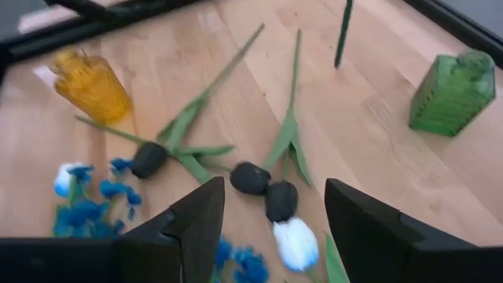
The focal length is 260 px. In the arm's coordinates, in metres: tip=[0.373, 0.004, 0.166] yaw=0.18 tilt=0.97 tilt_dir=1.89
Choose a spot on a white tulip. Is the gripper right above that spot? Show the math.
White tulip: pixel (295, 243)
Going straight down, the gripper lands at: (296, 252)
Gap right in the picture ~ 0.000 m
Gap up in the picture ~ 0.007 m
Picture right, in the arm's axes = (cos(yaw), sin(yaw)) = (cos(0.18), sin(0.18)) = (0.984, 0.179)
Picture up, in the arm's axes = (-sin(yaw), cos(yaw)) = (-0.179, 0.984)
Move = gap right * picture right + gap up * picture up = 0.000 * (0.984, 0.179) + 0.007 * (-0.179, 0.984) = (-0.001, 0.007) m
Target = tip + move = (0.373, 0.004) + (-0.001, 0.007) = (0.372, 0.011) m
Length of the move = sqrt((-0.001)**2 + 0.007**2) = 0.007 m
Lined up (within 0.02 m)? 0.007 < 0.02, so yes
